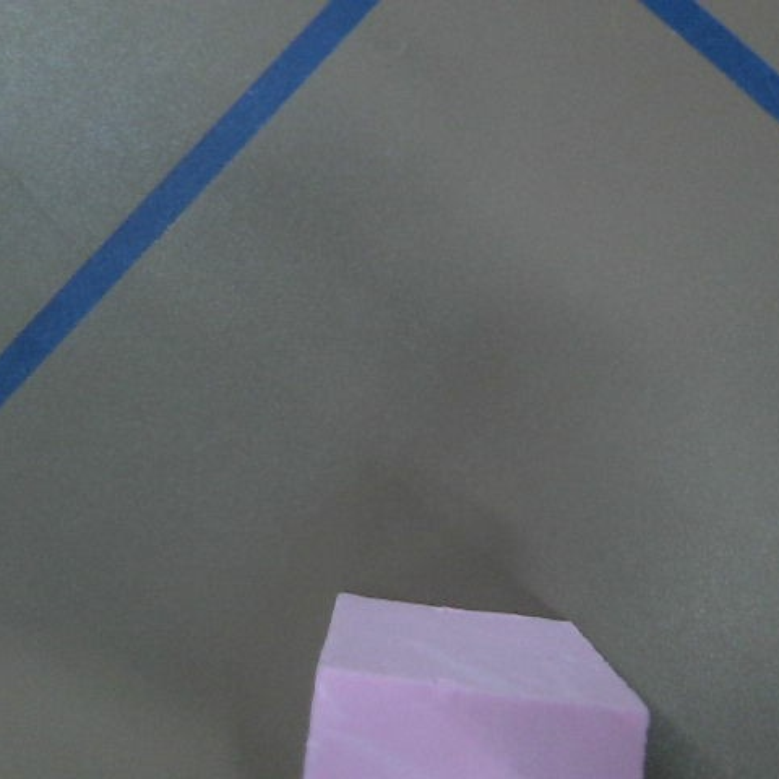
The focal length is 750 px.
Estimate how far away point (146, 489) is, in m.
0.205
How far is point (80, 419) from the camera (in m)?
0.207
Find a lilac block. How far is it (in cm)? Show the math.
Position in the image: (429, 693)
Edges: (316, 685), (646, 724)
Size in the image = √((646 - 316)² + (724 - 685)²) = 332 px
True size ≈ 6.2 cm
Distance from the camera = focal length × true size / size in the image = 750 × 6.2 / 332 = 14.0 cm
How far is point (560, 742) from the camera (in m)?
0.139
